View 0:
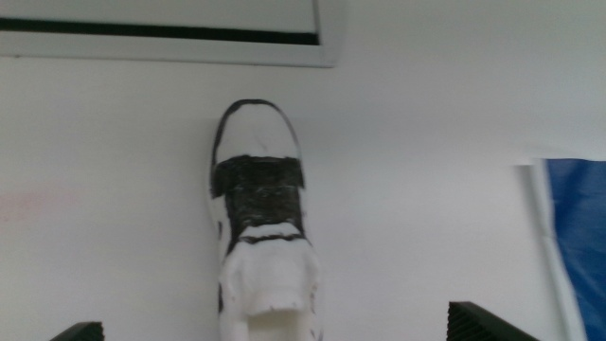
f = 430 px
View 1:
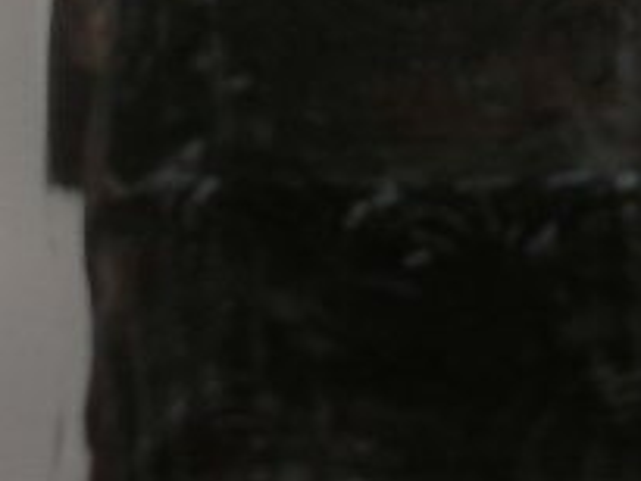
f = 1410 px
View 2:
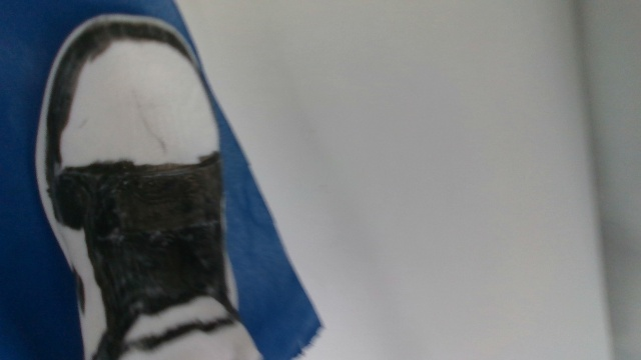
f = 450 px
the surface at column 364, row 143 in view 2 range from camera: 20.2cm.
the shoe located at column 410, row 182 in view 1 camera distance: 7.9cm.
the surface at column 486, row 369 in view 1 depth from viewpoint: 7.8cm.
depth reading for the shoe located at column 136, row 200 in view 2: 11.3cm.
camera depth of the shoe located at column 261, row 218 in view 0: 20.5cm.
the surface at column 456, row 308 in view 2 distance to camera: 26.3cm.
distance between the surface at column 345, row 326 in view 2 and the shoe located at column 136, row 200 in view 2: 15.2cm.
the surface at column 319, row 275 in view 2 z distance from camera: 21.7cm.
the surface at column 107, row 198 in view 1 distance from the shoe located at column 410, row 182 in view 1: 1.7cm.
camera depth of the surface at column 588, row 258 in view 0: 26.6cm.
